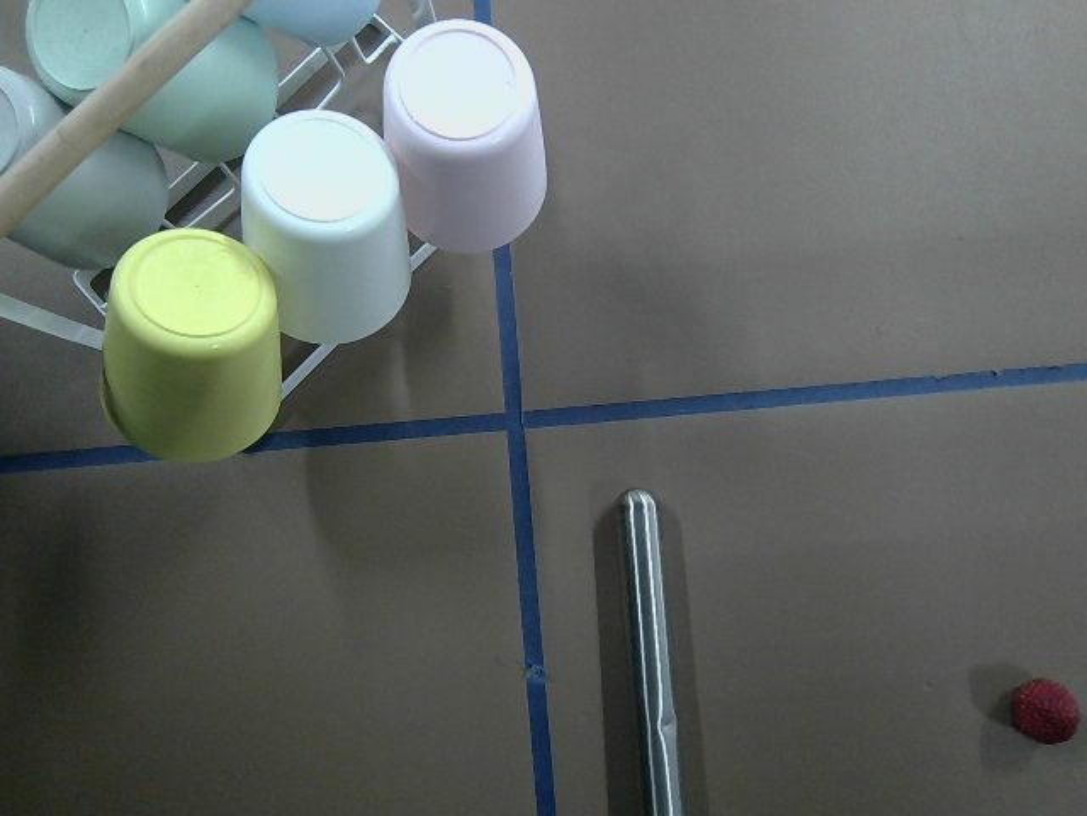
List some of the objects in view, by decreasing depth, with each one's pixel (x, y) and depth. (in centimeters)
1. white wire rack: [379, 36], 46.0 cm
2. silver metal rod: [316, 60], 45.4 cm
3. silver metal rod: [320, 354], 43.6 cm
4. silver metal rod: [642, 538], 40.8 cm
5. red raspberry: [1045, 711], 39.2 cm
6. light blue cup: [213, 107], 35.2 cm
7. white cup: [116, 198], 35.1 cm
8. silver metal rod: [22, 313], 33.0 cm
9. white cup: [462, 128], 29.7 cm
10. yellow cup: [192, 369], 29.2 cm
11. white cup: [321, 204], 29.2 cm
12. wooden stick: [104, 111], 28.7 cm

